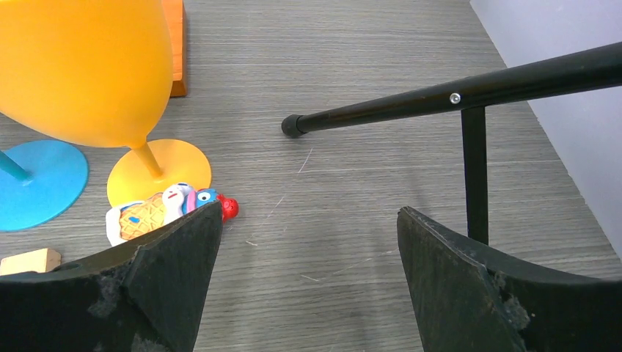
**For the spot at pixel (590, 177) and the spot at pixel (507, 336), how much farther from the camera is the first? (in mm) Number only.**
218

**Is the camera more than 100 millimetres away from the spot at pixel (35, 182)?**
yep

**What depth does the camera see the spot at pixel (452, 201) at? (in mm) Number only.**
255

